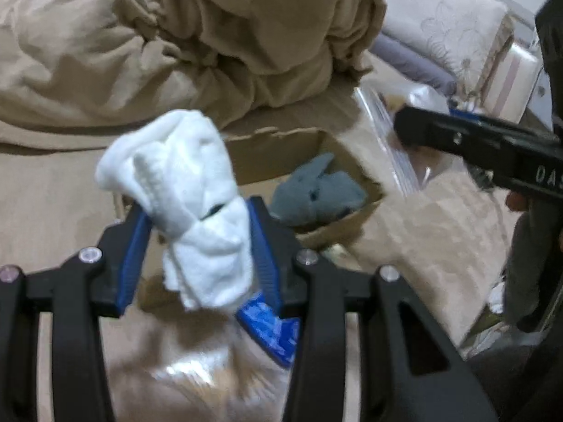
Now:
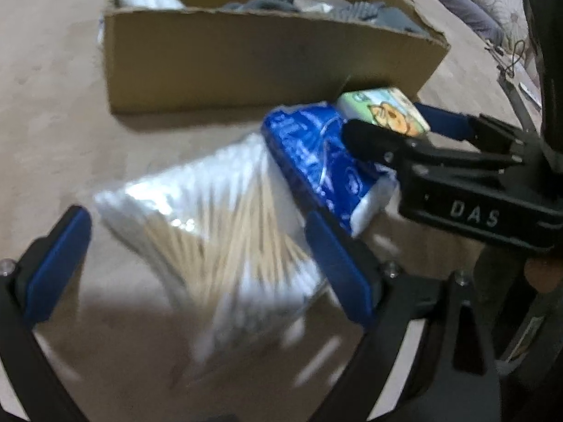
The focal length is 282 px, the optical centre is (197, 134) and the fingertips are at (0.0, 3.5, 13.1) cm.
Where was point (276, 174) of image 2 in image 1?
[252, 346]
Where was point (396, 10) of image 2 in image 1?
[342, 174]
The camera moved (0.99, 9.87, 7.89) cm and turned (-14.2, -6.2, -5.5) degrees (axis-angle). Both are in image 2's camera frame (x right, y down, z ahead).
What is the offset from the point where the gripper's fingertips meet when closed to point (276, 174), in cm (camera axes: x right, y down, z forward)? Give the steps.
Same point in image 1: (252, 346)
Lens distortion: too large to triangulate
Depth ≈ 12.5 cm
Right of the camera = (x - centre x) * depth / focal length = (276 - 197) * 12.5 / 282 = 3.5 cm
Down from the camera = (y - centre y) * depth / focal length = (174 - 134) * 12.5 / 282 = 1.8 cm
From the fingertips = (right, down, depth) - fingertips = (3.5, 1.8, 12.5) - (0.0, 3.5, 13.1) = (3.5, -1.7, -0.6) cm
Is that point where the fingertips would close? maybe
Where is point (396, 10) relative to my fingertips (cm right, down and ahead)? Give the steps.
Same point in image 1: (342, 174)
Lens distortion: too large to triangulate
Depth ≈ 17.2 cm
Right of the camera ≈ 16.4 cm
Down from the camera ≈ -10.2 cm
From the fingertips = (right, down, depth) - fingertips = (16.4, -10.2, 17.2) - (0.0, 3.5, 13.1) = (16.4, -13.7, 4.1) cm
Is that point where the fingertips would close? no
